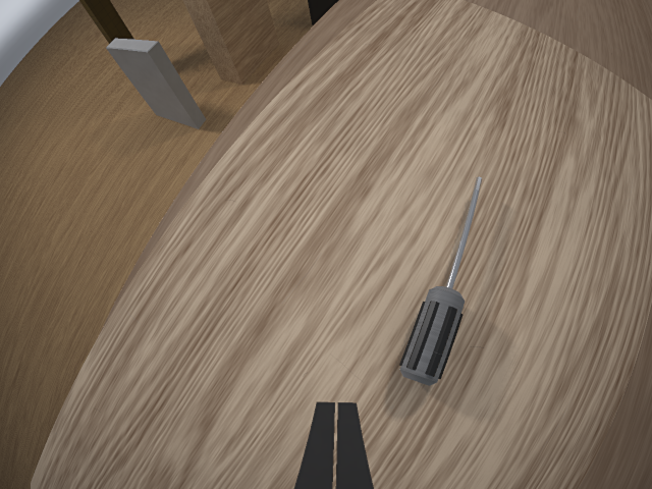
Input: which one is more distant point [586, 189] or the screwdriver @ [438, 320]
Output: Point [586, 189]
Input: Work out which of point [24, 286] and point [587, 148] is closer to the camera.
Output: Point [587, 148]
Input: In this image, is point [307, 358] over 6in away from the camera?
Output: Yes
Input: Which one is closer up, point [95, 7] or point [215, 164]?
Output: Point [215, 164]
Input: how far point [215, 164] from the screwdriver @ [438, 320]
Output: 7.3in
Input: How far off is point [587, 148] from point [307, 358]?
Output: 10.2in
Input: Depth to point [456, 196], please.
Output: 8.2in
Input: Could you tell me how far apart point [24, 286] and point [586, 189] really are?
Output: 84.2in
